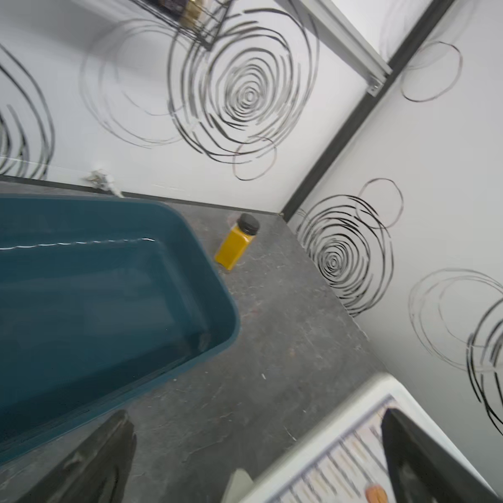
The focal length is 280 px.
What's the forward offset of the yellow bottle near column 243, row 233 from the fingertips along the tool axis (mm)? Number only. 410
Is the yellow bottle near column 243, row 233 positioned to the left or right of the gripper in this frame? left
